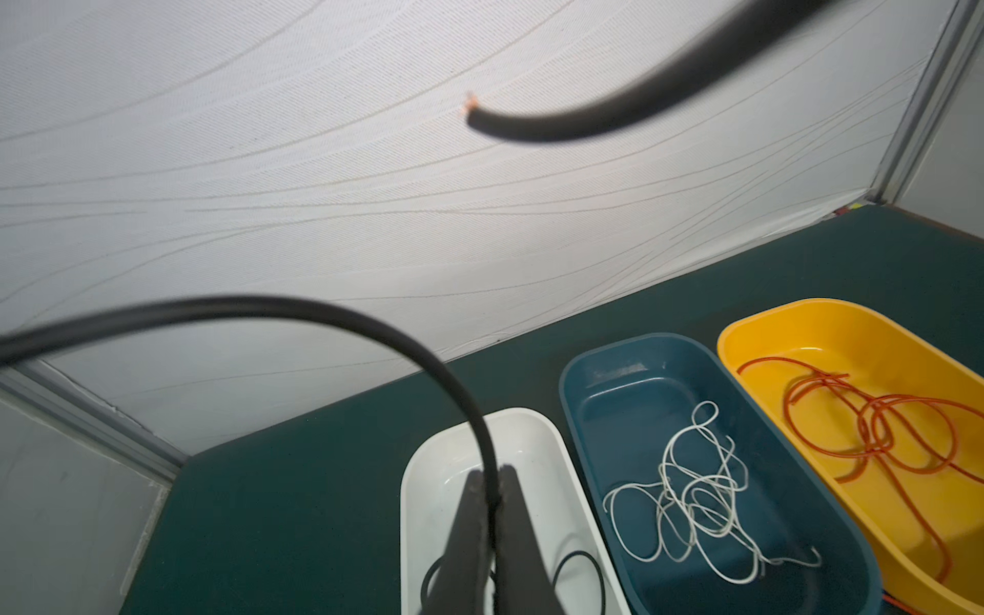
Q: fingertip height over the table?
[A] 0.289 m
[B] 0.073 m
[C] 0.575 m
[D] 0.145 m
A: [A] 0.289 m
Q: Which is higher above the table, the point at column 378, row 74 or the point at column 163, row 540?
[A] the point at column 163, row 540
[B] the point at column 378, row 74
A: [B] the point at column 378, row 74
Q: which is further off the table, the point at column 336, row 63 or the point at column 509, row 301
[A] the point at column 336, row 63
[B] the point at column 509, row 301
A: [A] the point at column 336, row 63
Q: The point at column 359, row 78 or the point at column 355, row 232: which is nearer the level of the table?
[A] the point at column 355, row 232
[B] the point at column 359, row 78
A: [A] the point at column 355, row 232
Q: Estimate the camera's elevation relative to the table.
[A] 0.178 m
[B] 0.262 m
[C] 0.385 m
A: [C] 0.385 m
